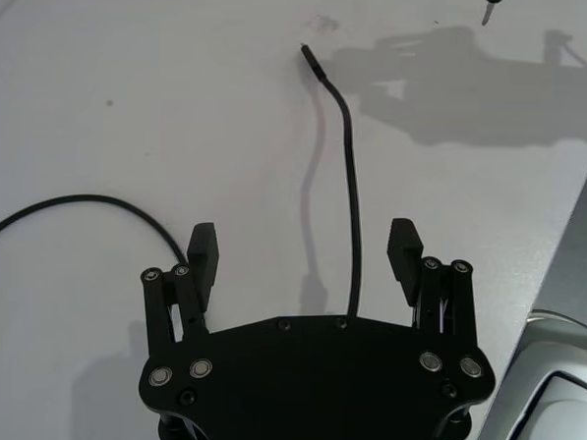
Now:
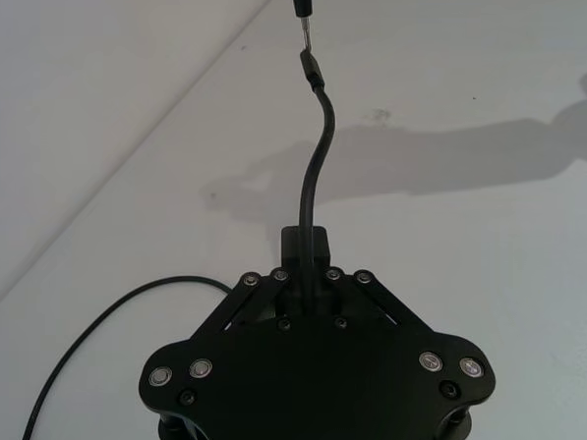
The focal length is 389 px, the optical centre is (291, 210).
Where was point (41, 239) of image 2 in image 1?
out of view
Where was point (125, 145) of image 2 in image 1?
[8, 7]
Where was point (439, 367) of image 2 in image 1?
on the gripper
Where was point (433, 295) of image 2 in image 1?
[376, 254]
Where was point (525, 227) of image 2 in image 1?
[482, 187]
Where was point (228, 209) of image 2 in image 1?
[149, 121]
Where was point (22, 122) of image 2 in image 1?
out of view
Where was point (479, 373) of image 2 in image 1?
on the gripper
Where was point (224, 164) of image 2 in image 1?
[146, 58]
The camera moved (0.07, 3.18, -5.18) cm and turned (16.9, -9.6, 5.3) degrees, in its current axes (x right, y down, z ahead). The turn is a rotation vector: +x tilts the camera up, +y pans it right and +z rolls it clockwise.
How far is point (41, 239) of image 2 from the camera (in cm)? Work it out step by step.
Same point in image 1: out of view, so can't triangulate
Estimated depth ≈ 41.3 cm
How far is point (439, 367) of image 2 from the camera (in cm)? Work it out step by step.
Same point in image 1: it moves with the camera, so can't triangulate
Estimated depth ≈ 9.9 cm
